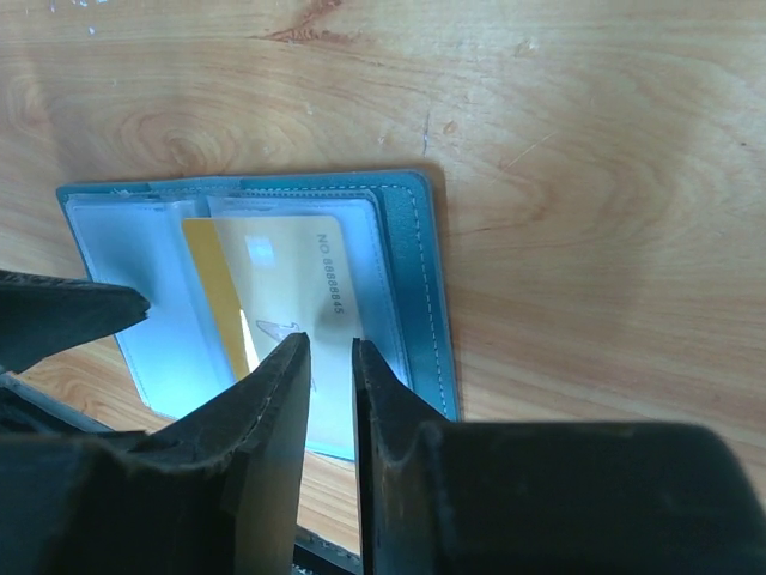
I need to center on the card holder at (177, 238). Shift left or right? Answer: left
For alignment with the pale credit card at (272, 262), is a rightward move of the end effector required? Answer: No
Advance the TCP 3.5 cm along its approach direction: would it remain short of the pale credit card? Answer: No
